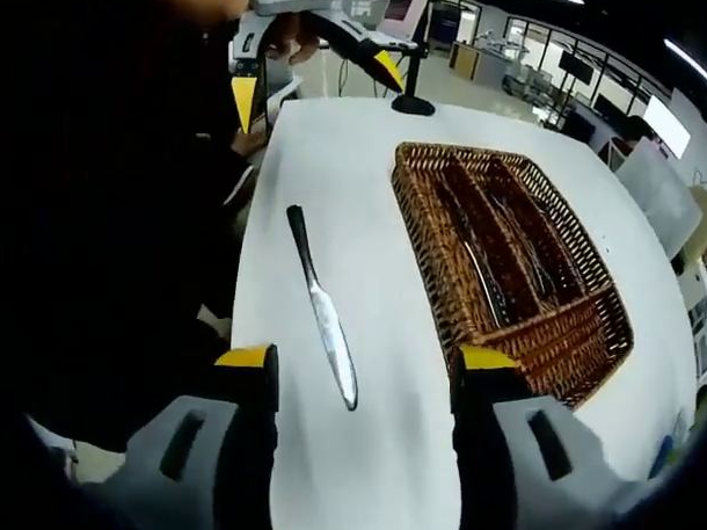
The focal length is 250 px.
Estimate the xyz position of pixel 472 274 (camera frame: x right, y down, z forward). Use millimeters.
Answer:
(126, 12, 238)

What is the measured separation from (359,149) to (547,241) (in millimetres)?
311

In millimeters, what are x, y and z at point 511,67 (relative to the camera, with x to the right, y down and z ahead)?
(3231, -3926, 2934)

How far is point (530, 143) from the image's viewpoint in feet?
1.511

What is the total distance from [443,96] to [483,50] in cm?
229.1

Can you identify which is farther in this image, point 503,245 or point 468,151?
point 468,151

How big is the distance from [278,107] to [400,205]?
25.53 inches

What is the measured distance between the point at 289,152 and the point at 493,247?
323 millimetres

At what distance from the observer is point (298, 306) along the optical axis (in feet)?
0.720

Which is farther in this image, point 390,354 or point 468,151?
point 468,151

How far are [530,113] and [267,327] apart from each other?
16.702 ft

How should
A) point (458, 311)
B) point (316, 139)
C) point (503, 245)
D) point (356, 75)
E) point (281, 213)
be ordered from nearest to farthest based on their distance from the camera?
point (458, 311) → point (503, 245) → point (281, 213) → point (316, 139) → point (356, 75)

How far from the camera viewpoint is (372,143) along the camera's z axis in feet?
1.228

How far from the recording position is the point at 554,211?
0.909ft

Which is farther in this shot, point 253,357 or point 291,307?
point 291,307

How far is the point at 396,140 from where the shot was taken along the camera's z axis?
38.3 cm

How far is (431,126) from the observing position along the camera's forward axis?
42.8 centimetres

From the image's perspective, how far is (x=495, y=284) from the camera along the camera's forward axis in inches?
9.02

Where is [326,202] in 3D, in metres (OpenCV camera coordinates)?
(-0.034, -0.077, 0.292)

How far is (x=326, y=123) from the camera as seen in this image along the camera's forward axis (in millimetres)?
409

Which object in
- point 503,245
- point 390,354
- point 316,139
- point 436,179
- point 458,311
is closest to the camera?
point 458,311

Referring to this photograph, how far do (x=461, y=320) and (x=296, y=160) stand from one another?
0.312 m

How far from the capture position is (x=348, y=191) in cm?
30.4
